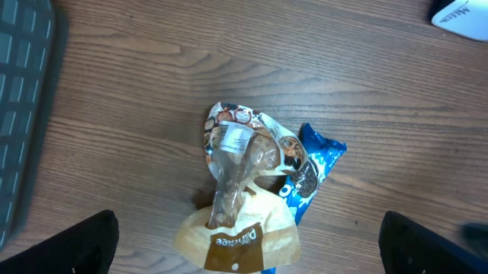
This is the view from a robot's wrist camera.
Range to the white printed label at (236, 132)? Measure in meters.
0.29

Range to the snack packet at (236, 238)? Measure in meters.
0.29

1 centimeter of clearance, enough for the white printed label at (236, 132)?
No.

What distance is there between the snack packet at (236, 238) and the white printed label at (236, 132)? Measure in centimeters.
12

